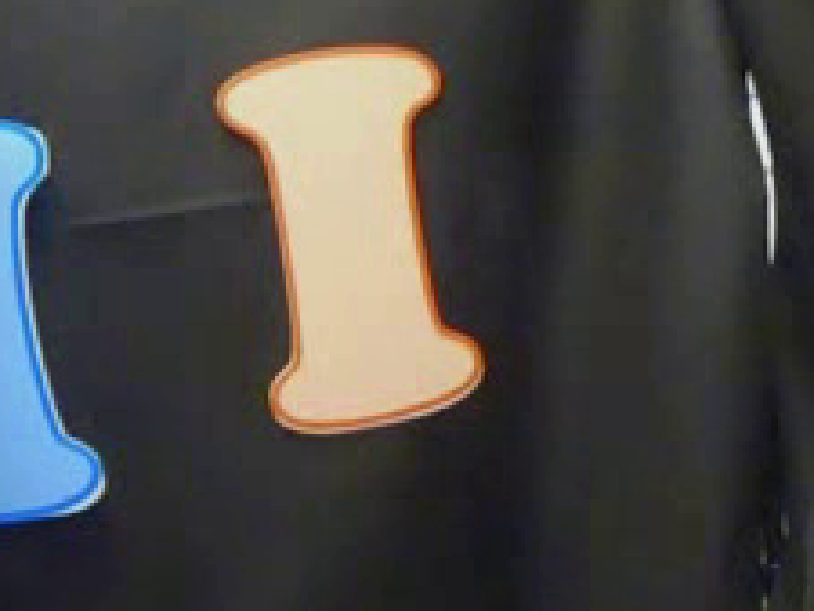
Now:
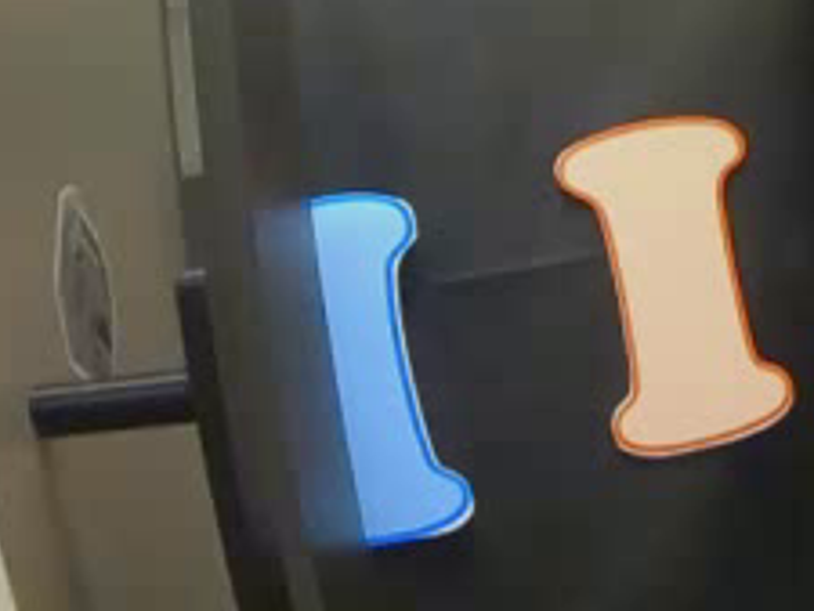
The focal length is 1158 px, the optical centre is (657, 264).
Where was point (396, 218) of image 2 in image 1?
[26, 151]
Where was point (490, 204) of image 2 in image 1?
[136, 139]
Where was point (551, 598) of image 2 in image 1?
[199, 589]
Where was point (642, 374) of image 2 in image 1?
[305, 338]
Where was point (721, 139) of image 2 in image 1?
[413, 74]
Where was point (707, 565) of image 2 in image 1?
[381, 558]
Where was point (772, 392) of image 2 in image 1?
[459, 364]
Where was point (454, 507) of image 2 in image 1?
[81, 483]
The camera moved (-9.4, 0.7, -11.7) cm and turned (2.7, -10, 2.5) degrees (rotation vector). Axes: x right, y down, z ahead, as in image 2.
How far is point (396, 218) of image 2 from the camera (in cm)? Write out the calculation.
In image 1: (26, 151)
Lens distortion: too large to triangulate
Depth ~ 87.3 cm
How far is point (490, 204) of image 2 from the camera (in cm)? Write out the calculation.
In image 1: (136, 139)
Lens distortion: too large to triangulate
Depth ~ 94.3 cm
